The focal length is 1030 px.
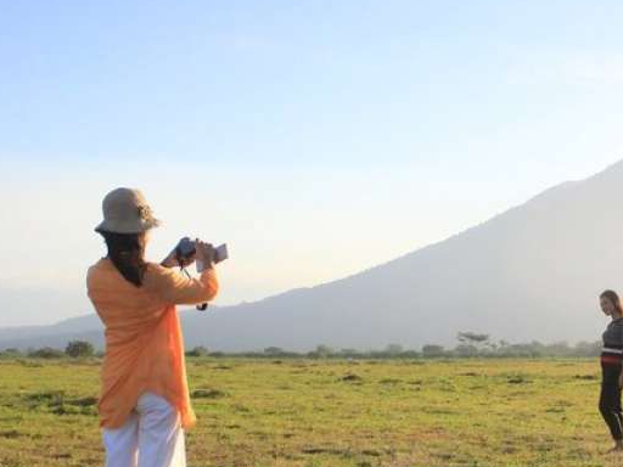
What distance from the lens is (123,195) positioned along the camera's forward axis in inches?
278

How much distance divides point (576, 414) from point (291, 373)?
1674cm

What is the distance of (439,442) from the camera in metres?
15.5

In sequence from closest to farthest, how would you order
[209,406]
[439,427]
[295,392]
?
[439,427]
[209,406]
[295,392]

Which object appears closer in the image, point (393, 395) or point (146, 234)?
point (146, 234)

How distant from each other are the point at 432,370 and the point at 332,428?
67.4 feet

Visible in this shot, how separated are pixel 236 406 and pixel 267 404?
2.59ft

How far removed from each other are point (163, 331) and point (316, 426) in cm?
1131

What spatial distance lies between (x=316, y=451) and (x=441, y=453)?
178cm

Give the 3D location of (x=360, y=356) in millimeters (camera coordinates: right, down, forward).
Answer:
(2810, 6981, 57688)

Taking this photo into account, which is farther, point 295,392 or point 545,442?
point 295,392

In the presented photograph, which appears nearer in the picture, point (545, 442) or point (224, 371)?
point (545, 442)

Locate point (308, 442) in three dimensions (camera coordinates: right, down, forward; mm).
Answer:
(-30, 3203, 15777)

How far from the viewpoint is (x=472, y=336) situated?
241 ft

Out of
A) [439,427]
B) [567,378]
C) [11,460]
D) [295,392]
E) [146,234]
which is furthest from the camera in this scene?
[567,378]

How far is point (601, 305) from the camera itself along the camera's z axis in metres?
14.2

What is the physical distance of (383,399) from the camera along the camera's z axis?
2413cm

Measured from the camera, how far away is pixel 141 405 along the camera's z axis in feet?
23.2

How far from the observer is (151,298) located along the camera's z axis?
7106 millimetres

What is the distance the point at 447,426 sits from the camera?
17.8m

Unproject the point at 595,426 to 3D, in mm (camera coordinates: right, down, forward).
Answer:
(4963, 3394, 17417)

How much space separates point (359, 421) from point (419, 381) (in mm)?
11911

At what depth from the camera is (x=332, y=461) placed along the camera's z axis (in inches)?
534
